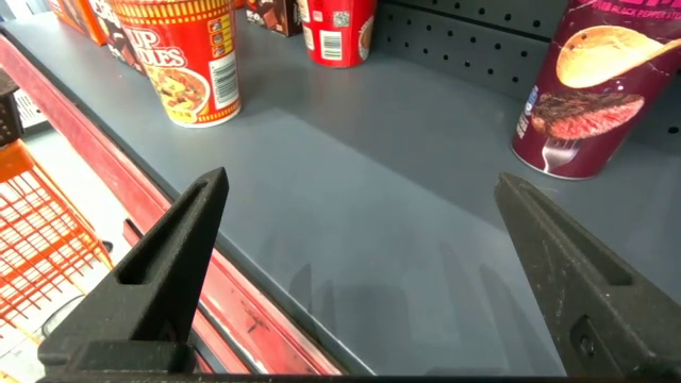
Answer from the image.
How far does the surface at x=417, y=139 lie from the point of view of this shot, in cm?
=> 24.7 cm.
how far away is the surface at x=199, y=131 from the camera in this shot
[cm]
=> 27.1 cm.
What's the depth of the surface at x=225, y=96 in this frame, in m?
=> 0.270 m.
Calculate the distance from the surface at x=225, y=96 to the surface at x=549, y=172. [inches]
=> 9.5 in.
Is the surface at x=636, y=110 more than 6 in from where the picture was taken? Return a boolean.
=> True
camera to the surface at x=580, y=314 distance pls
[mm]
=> 80 mm.
